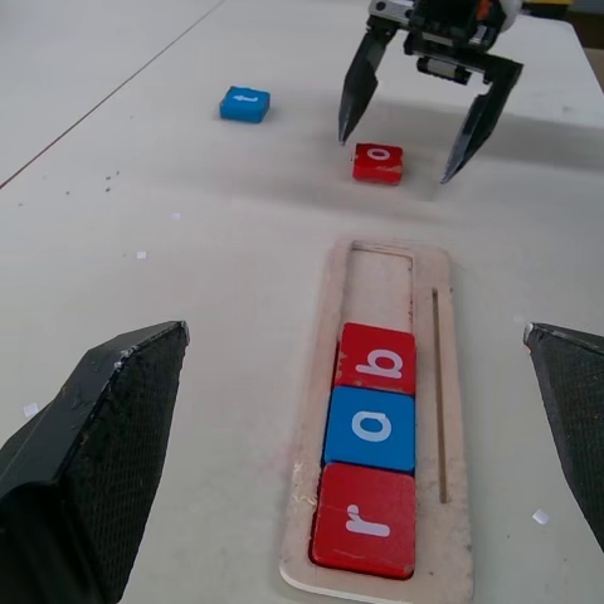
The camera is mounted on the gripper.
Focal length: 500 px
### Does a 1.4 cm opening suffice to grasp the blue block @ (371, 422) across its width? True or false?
False

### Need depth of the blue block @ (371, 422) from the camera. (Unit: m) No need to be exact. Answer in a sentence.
Seen from the camera, the blue block @ (371, 422) lies at a depth of 0.18 m.

